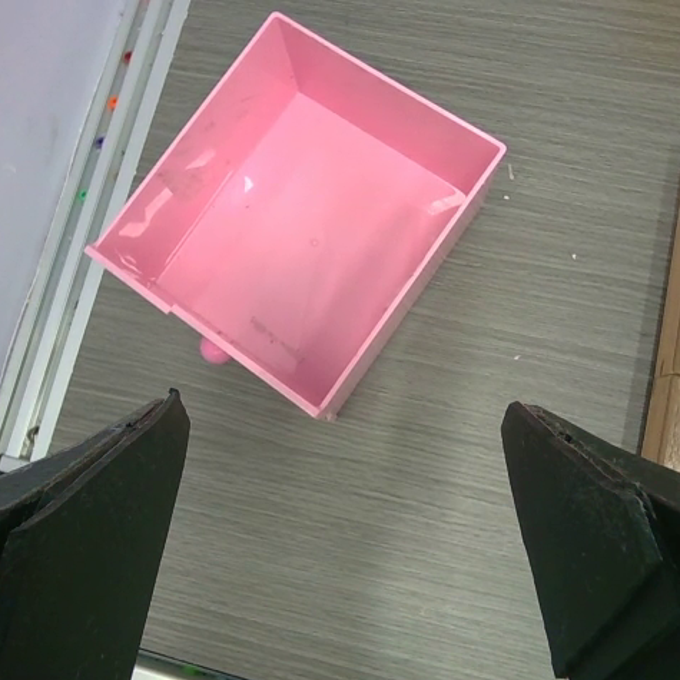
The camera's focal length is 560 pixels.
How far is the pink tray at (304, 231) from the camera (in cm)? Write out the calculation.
True size ≈ 18.9 cm
Edges: (200, 348), (387, 77)
Apparent size = sqrt((387 - 200)^2 + (348 - 77)^2) = 329 px
Distance from the camera = focal length * true size / apparent size = 560 * 18.9 / 329 = 32.2 cm
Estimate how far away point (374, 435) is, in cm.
33.4
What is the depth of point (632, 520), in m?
0.083
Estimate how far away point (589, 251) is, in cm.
34.3
